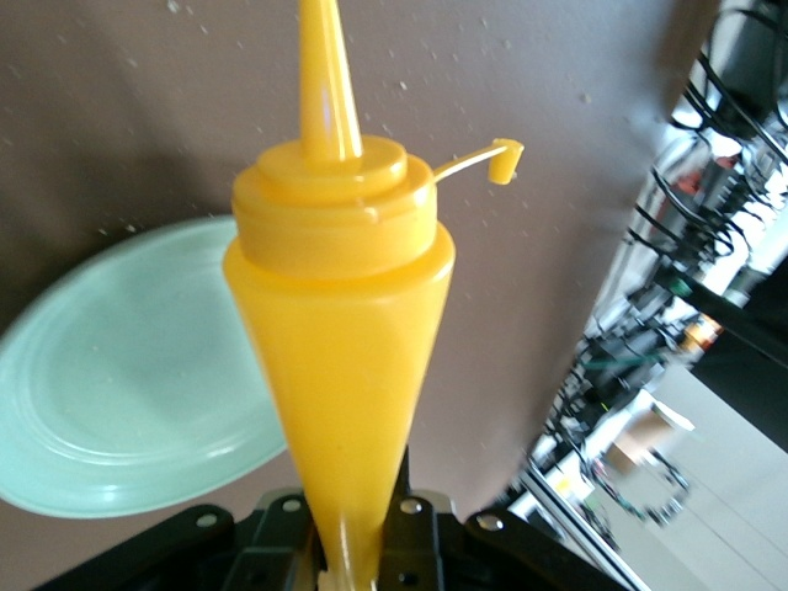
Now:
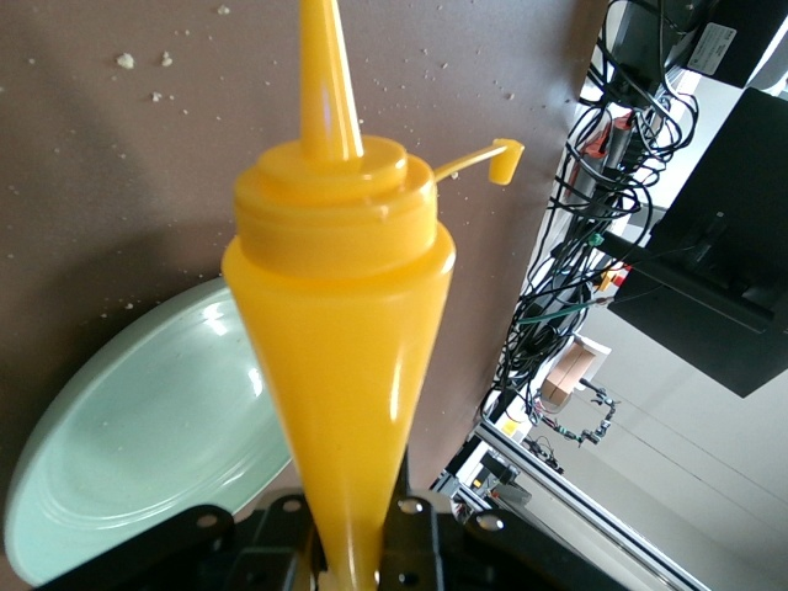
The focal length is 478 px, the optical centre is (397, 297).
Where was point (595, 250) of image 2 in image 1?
[679, 301]
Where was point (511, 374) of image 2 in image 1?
[566, 422]
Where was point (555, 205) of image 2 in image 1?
[635, 239]
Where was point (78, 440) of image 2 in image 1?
[65, 358]
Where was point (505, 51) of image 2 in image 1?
[582, 44]
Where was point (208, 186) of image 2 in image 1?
[225, 118]
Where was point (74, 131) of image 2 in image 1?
[83, 23]
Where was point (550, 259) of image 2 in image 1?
[624, 300]
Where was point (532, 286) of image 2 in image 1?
[600, 328]
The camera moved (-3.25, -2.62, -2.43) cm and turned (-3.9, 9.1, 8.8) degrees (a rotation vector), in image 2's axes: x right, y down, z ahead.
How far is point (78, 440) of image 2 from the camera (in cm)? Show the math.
In image 1: (65, 358)
Lens distortion: small
With the camera's turn undone = (65, 358) rotated by (3.9, -9.1, -8.8) degrees = (-44, 394)
Disparity in x = -44 - 78 = -122 px
Pixels from centre = -44 - 397 = -441 px
Depth = (focal length * move right - pixels from centre * move ahead) / disparity = (478 * (-3.25) - (-441) * (-2.43)) / (-122) = (-1553.5 - 1071.63) / (-122) = -2625.13 / (-122) = 21.5 cm
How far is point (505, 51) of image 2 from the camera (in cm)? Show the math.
In image 1: (582, 44)
Lens distortion: small
With the camera's turn undone = (582, 44) rotated by (3.9, -9.1, -8.8) degrees = (462, -7)
Disparity in y = -7 - 51 = -58 px
Pixels from centre = -7 - 297 = -304 px
Depth = (focal length * move down - pixels from centre * move ahead) / disparity = (478 * (-2.62) - (-304) * (-2.43)) / (-58) = (-1252.36 - 738.72) / (-58) = -1991.08 / (-58) = 34.3 cm
